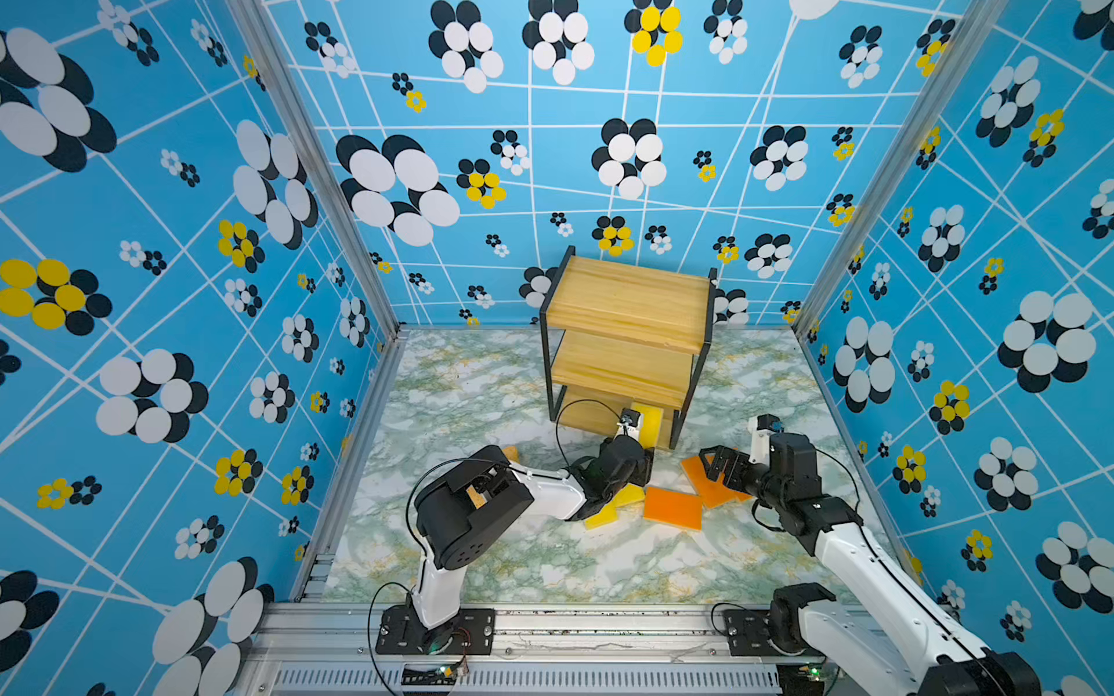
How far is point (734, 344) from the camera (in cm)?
119.4
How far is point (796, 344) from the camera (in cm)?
118.6
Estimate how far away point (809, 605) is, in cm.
63.8
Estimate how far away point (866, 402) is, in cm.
100.1
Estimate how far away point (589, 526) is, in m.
0.870
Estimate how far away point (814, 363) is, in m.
1.207
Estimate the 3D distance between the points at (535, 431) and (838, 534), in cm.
64.4
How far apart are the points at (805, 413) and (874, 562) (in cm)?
58.0
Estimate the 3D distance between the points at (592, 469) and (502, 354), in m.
0.538
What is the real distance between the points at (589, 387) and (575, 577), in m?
0.368
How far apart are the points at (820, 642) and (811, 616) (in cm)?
3.3
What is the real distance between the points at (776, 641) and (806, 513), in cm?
29.3
